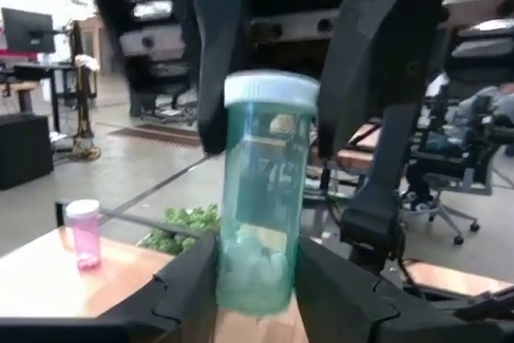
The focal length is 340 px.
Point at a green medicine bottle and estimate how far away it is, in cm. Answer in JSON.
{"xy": [270, 96], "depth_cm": 9.2}
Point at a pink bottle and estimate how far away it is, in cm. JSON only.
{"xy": [82, 210], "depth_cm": 30.9}
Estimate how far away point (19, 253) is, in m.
0.340
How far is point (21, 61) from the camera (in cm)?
353.4
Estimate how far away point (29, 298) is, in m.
0.282
